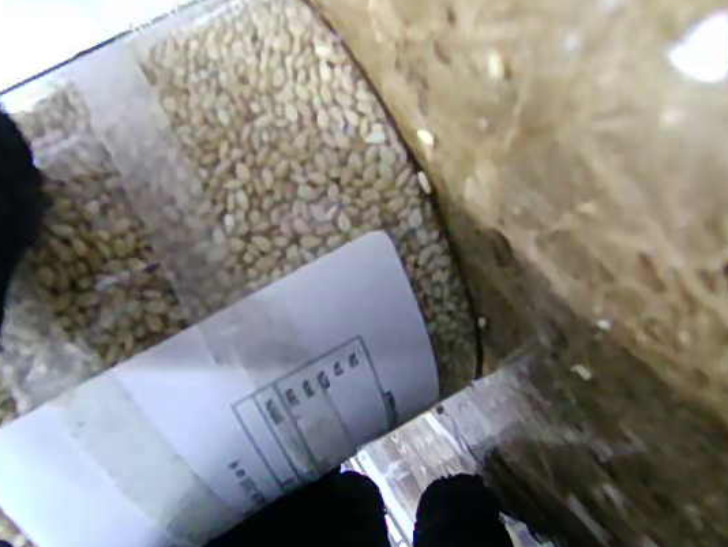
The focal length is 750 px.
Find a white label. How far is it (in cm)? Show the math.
Location: (138, 465)
Opposite edges: (22, 529), (419, 314)
Size in the image = sqrt((419 - 22)**2 + (529 - 314)**2) = 451 px
Actual size ~ 6.0 cm
Depth = focal length * actual size / size in the image = 750 * 6.0 / 451 = 10.0 cm
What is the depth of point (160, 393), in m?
0.093
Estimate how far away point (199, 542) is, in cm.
10.5
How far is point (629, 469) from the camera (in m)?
0.088
